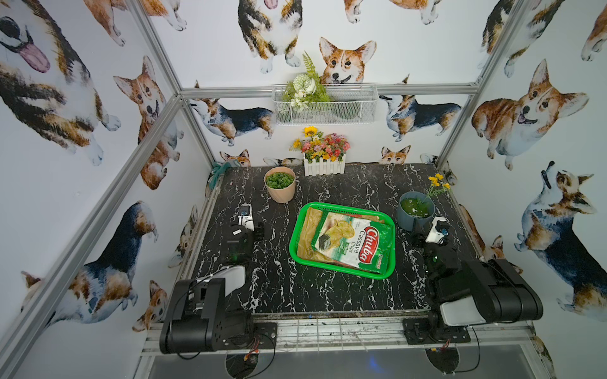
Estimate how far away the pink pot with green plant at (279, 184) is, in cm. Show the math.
Opposite edges: (279, 166), (279, 202)
Physical span ≈ 16.3 cm
Apparent span = 202 − 166 = 36 px
Focal length ≈ 240 px
Distance = focal length × physical span / apparent span = 240 × 16.3 / 36 = 108.7 cm
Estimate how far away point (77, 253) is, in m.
0.501
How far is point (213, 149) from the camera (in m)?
1.179
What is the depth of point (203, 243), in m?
0.969
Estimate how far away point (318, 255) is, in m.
0.860
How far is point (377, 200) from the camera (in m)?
1.104
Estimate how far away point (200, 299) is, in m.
0.483
